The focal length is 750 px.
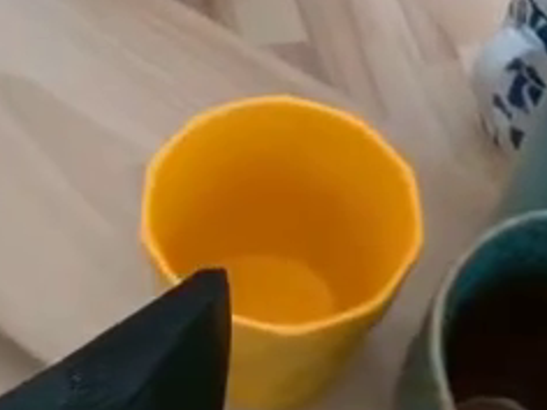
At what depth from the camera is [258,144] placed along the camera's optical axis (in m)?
0.269

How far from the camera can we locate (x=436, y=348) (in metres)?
0.198

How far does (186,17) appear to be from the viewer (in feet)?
1.391

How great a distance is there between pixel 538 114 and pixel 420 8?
26.9cm

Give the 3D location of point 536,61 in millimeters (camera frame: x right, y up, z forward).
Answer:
(134, 73, 369)

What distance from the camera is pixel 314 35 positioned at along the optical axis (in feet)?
1.612

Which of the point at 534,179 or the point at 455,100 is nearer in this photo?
the point at 534,179

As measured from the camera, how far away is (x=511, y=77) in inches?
15.00

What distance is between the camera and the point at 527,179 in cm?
28.1

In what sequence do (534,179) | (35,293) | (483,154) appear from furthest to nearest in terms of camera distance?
(483,154)
(35,293)
(534,179)

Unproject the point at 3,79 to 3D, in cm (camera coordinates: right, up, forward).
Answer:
(-13.5, 6.4, 38.9)

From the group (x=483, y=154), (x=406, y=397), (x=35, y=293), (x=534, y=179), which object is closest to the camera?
(x=406, y=397)

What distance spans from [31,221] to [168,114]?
8.5cm

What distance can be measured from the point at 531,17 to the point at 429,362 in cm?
23.1

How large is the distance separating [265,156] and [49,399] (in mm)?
209

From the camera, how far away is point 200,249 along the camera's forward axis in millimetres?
294

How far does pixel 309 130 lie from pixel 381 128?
0.137 m

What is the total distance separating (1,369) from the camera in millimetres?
352

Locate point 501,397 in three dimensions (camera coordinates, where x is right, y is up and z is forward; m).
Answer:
(0.091, -0.076, 0.295)

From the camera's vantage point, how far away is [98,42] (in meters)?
0.408

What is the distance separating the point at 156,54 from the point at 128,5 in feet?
0.129

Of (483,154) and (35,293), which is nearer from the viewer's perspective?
(35,293)

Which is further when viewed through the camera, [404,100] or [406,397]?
[404,100]
